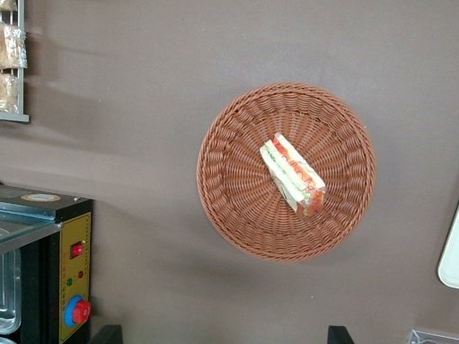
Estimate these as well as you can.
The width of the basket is 29.2 cm.
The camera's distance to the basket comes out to 63.2 cm.
